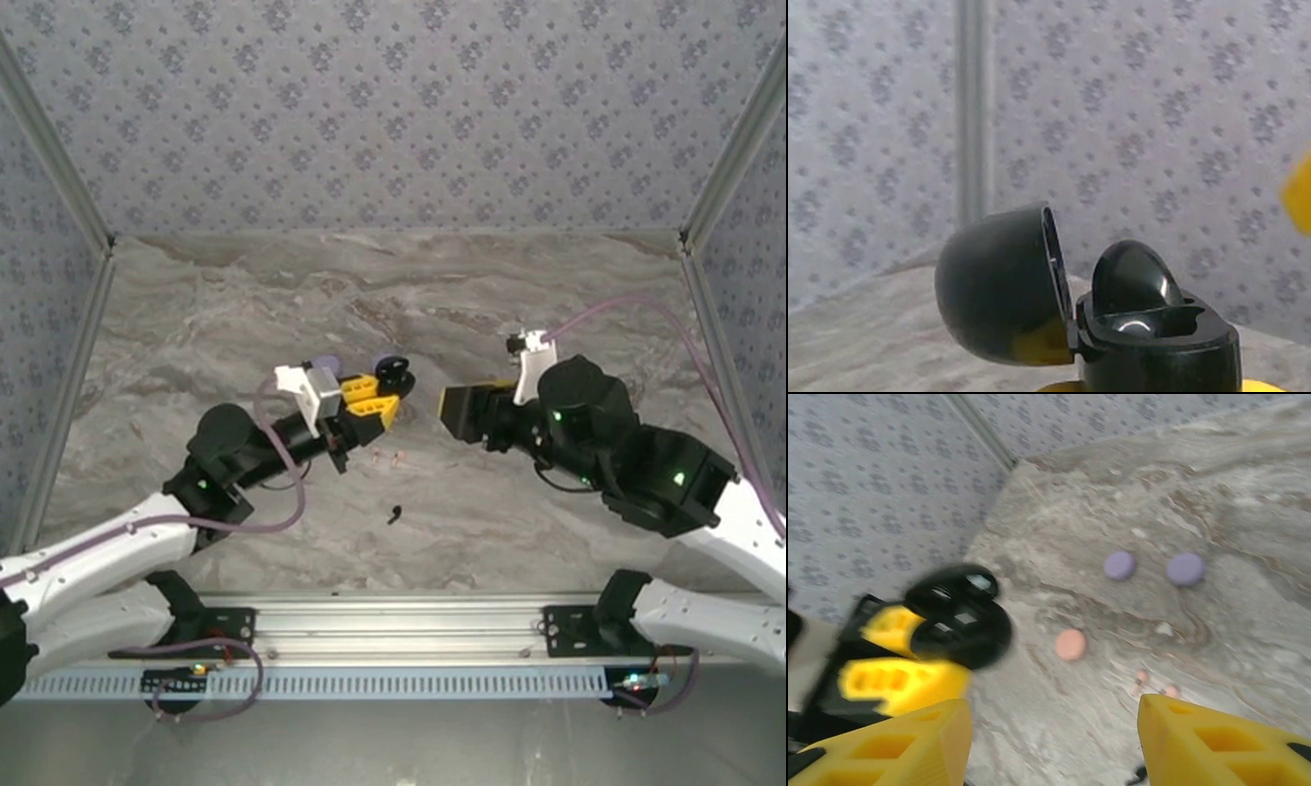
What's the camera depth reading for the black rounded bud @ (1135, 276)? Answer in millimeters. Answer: 91mm
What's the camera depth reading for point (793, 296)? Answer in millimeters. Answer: 742mm
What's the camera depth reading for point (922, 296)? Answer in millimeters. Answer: 753mm
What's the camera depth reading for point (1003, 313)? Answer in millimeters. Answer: 77mm
